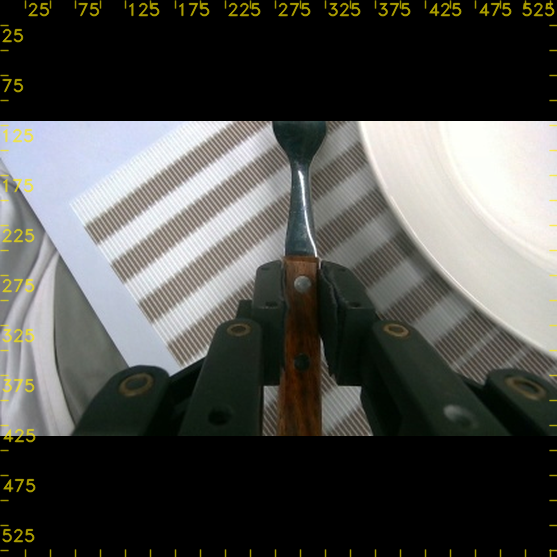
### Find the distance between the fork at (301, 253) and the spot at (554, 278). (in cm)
8.5 cm.

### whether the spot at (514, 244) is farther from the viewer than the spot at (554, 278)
Yes.

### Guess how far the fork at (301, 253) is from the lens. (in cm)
9.8 cm.

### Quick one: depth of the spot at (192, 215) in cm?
13.0 cm.

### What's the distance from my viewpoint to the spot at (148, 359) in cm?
12.0 cm.

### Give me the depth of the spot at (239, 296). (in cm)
12.3 cm.

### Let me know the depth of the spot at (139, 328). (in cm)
12.2 cm.

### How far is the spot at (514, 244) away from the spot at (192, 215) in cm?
13.9 cm.

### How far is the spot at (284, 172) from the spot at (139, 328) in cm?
9.5 cm.

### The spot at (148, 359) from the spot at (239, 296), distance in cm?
4.7 cm.

